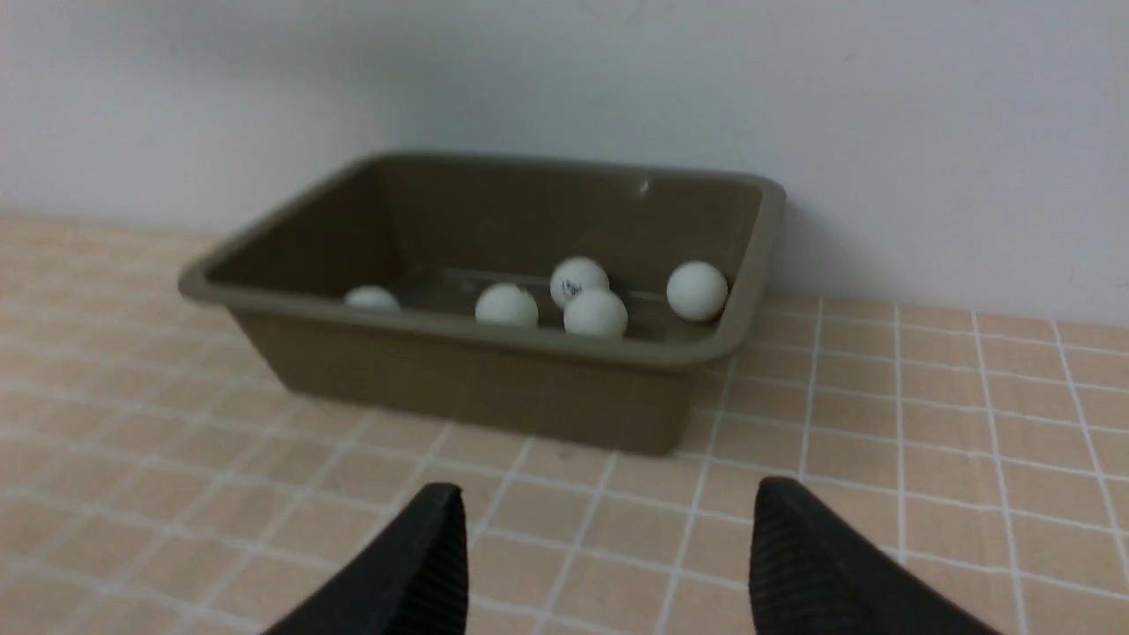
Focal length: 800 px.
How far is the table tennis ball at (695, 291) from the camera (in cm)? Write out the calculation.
Physical size ≈ 3.9 cm
Opposite edges: (683, 317), (710, 264)
Size in the image = √((710 - 683)² + (317 - 264)²) = 59 px
Depth = focal length × physical size / size in the image = 800 × 3.9 / 59 = 52.9 cm
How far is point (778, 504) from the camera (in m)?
0.104
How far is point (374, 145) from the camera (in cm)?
60.2
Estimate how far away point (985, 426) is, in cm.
45.3
